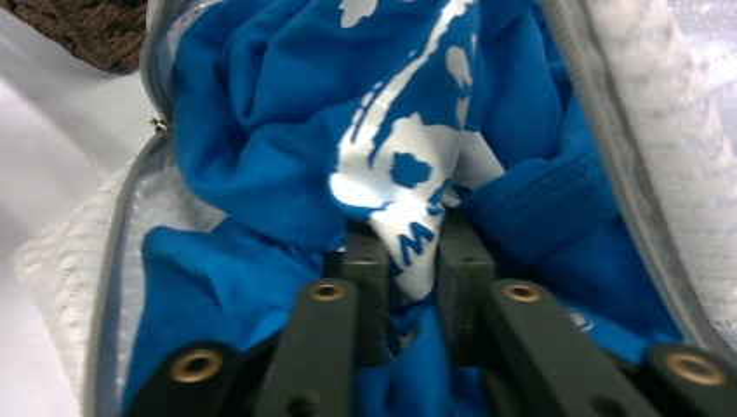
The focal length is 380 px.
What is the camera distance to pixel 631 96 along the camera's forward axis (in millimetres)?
64

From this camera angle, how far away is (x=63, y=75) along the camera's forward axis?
0.592 ft

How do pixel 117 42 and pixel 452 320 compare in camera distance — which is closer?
pixel 452 320

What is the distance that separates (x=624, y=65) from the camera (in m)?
0.062

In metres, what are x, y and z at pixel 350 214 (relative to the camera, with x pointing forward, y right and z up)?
(0.083, -0.004, -0.001)

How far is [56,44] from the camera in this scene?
194 mm

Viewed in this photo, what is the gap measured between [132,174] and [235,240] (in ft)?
0.181

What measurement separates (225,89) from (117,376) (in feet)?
0.263

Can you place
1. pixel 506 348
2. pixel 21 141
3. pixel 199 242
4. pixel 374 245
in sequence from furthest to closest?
pixel 21 141 → pixel 199 242 → pixel 374 245 → pixel 506 348

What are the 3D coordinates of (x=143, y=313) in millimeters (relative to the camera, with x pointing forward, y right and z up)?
(92, -55, -26)

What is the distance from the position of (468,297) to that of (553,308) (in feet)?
0.050

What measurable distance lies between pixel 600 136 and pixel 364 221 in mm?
49

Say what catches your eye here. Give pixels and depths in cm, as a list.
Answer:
- blue cloth (259,113): 9.6 cm

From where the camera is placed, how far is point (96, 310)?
0.316 ft

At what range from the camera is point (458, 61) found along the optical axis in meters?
0.080

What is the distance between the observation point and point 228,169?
0.104 m

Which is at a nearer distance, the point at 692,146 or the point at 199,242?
the point at 692,146

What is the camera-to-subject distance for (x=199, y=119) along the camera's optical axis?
107 millimetres
